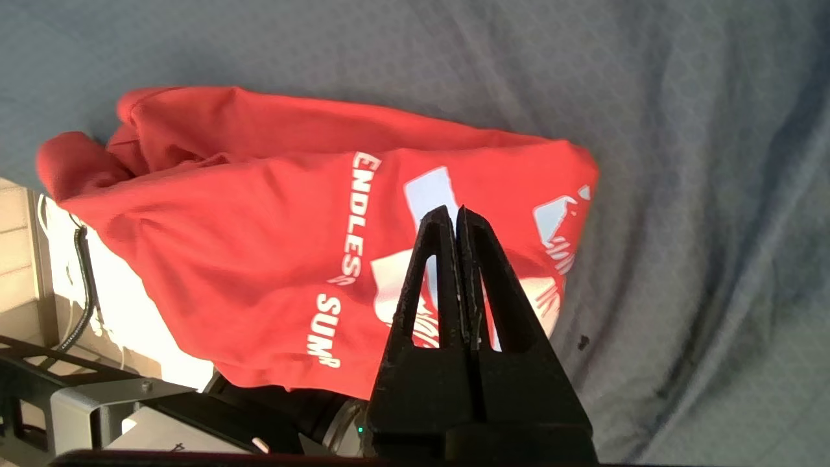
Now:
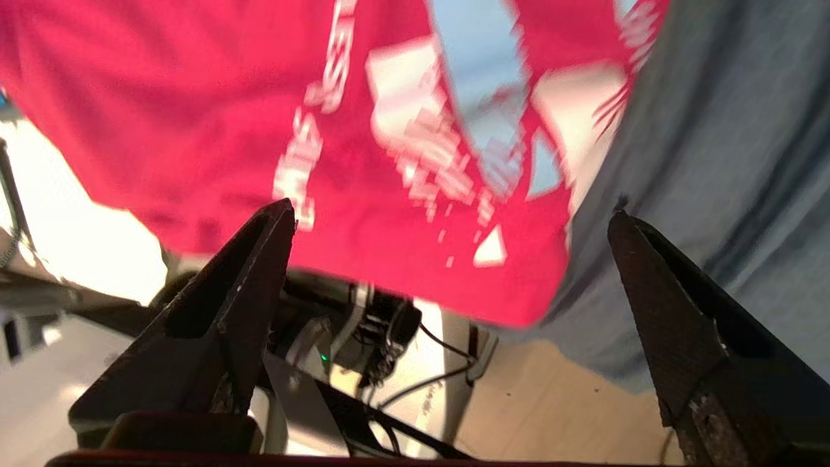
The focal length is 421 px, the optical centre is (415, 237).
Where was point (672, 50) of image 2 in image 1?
[600, 241]
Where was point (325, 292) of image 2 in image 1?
hidden
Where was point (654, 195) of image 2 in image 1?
[605, 341]
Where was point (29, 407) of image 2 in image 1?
out of view
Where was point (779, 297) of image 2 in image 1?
[719, 423]
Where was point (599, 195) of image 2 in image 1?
[563, 337]
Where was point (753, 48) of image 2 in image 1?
[657, 244]
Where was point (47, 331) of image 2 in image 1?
[123, 420]
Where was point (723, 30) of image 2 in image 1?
[634, 230]
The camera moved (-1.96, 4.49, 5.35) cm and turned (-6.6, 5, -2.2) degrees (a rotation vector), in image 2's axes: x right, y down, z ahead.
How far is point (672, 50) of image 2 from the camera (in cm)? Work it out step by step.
Match in image 1: (600, 241)
Lens distortion: small
With the camera's turn undone = (600, 241) rotated by (6.6, -5, 2.2) degrees = (559, 199)
Shift in y = 199 - 50 = 149 px
Pixels from centre = 199 - 237 = -38 px
Depth = (focal length * move down - pixels from centre * move ahead) / shift = (421 * 4.49 - (-38) * 5.35) / 149 = (1890.29 - (-203.3)) / 149 = 2093.59 / 149 = 14.1 cm
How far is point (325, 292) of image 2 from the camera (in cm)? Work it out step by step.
Match in image 1: hidden, so can't triangulate
Depth by eye ~ 72.6 cm
